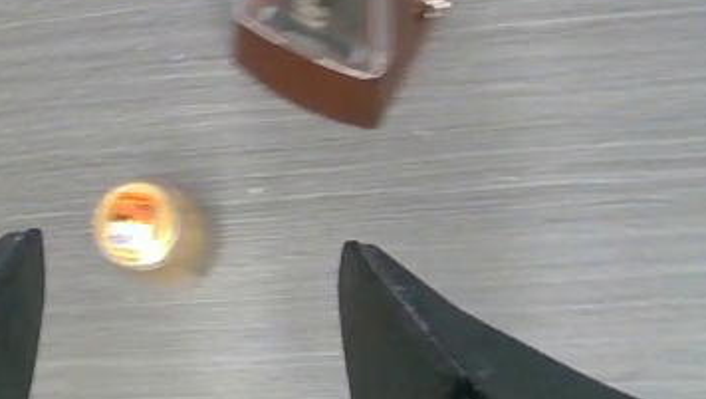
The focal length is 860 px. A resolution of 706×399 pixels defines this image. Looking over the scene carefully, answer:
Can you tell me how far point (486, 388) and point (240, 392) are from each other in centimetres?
38.6

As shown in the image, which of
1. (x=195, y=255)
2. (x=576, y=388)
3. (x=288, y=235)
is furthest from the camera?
(x=288, y=235)

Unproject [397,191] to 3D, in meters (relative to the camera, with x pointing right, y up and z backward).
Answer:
(0.022, 0.005, -0.476)

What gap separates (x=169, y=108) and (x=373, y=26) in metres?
0.146

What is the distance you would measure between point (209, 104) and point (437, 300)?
384mm

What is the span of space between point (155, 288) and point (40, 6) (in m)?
0.185

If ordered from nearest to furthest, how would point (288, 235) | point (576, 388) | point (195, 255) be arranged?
point (576, 388) < point (195, 255) < point (288, 235)

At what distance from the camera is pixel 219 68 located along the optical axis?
48.6cm

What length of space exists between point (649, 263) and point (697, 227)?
0.031 metres

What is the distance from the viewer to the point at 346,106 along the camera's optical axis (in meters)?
0.458

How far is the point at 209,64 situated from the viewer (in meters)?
0.486

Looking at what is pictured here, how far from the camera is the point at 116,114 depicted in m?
0.480

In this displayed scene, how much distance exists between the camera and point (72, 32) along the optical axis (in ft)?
1.600

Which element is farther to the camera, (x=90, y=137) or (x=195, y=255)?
(x=90, y=137)

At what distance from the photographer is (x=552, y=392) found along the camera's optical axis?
87 millimetres

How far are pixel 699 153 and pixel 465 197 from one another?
0.122 meters

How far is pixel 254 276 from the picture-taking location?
46.6cm

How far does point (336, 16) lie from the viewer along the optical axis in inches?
15.46

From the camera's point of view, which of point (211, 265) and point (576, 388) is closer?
point (576, 388)

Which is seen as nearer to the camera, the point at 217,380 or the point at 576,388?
the point at 576,388

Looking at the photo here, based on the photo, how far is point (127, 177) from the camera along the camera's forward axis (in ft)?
1.555

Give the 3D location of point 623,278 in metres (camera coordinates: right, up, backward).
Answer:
(0.135, -0.040, -0.472)

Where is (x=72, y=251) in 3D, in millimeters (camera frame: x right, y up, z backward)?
(-158, -29, -466)
